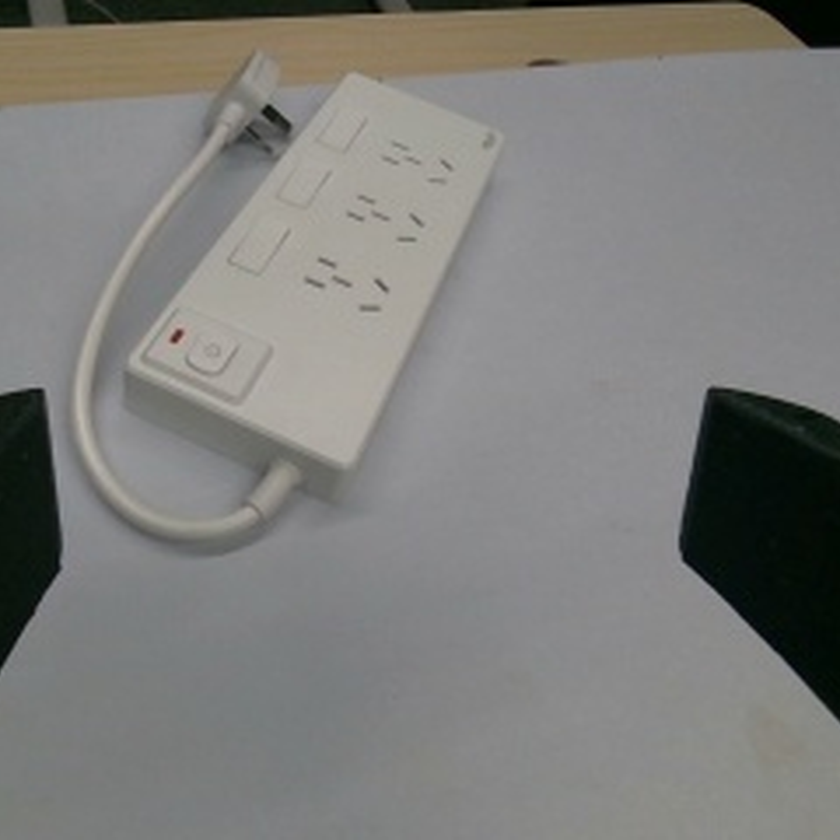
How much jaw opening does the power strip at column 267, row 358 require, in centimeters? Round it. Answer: 8 cm.
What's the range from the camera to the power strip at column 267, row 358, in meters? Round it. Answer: 0.27 m.
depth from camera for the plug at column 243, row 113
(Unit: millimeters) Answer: 346 mm.
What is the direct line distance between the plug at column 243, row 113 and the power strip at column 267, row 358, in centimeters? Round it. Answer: 14 cm.
